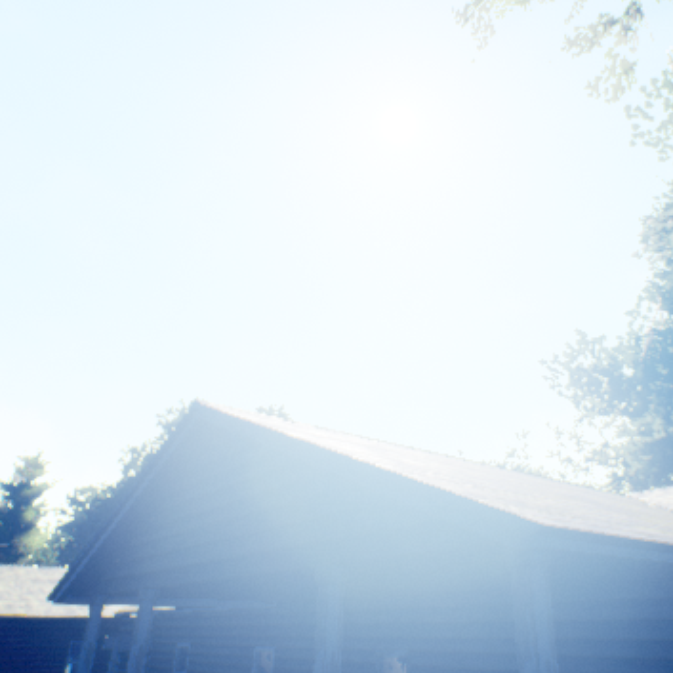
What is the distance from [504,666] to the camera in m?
9.90

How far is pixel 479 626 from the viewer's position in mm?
10524

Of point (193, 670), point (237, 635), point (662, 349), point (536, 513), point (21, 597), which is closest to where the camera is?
point (536, 513)

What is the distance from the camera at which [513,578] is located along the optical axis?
431 cm

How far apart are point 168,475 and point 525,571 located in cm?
684

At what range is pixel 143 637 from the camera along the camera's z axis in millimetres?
9745

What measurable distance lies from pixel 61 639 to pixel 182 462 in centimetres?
2300

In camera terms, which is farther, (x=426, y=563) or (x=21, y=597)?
(x=21, y=597)

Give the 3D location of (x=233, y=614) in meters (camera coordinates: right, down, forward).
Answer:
(-2.73, 7.69, 17.70)

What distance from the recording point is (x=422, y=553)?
5.20m

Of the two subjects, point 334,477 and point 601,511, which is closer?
point 601,511

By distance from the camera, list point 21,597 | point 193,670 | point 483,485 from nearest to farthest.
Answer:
1. point 483,485
2. point 193,670
3. point 21,597

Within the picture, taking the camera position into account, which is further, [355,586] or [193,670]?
[193,670]

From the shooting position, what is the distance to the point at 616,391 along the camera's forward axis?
1022 inches

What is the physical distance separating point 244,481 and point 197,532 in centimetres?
139

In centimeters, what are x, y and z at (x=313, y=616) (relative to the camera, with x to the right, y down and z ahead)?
(-43, 647, 1458)

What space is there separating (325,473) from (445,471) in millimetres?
1308

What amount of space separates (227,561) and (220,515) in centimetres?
72

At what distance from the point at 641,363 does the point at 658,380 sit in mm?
1754

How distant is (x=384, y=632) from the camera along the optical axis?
12.5 meters

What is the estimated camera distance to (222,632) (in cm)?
1796

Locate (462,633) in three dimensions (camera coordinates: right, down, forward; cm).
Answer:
(227, 522, 1079)

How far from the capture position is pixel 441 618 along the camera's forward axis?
37.0 ft
